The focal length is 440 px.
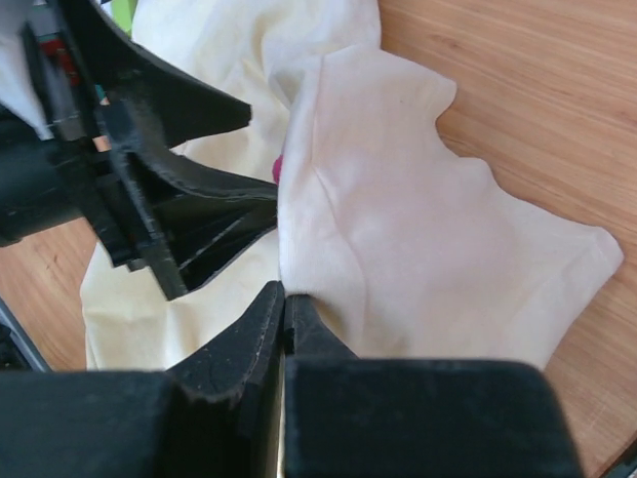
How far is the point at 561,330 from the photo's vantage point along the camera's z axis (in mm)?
247

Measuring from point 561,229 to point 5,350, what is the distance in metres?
0.54

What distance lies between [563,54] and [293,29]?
0.18 m

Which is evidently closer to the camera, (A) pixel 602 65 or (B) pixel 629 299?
(B) pixel 629 299

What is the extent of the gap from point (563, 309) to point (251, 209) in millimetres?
180

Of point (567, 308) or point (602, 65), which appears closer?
point (567, 308)

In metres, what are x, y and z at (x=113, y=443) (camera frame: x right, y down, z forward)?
(-0.014, 0.014, 0.030)

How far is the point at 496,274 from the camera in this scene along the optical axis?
23.7 cm

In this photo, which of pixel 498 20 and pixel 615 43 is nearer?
pixel 615 43

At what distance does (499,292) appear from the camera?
0.770 ft

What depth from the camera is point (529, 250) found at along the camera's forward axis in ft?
0.85

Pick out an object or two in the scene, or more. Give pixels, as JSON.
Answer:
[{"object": "pink brooch", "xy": [276, 168]}, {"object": "garment", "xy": [407, 231]}]

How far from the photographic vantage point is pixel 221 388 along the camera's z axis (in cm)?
6.8

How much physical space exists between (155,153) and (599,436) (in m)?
0.27

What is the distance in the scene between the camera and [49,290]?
46.0 centimetres

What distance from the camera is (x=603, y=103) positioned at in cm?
27.2

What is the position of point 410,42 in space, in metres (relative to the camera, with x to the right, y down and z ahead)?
(0.069, -0.147, 0.330)

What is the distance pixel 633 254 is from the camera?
0.834 ft
